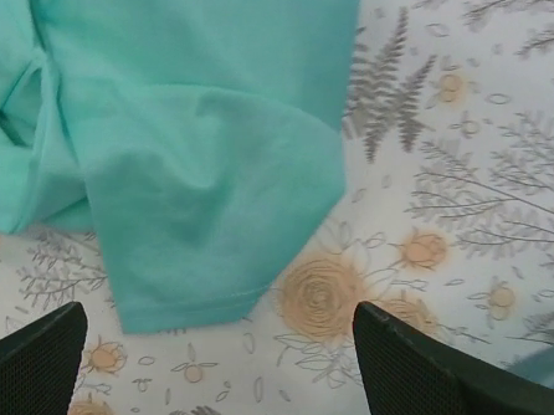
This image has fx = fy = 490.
Is the teal cloth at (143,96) on the left or right of the gripper as seen in the photo?
Answer:
left
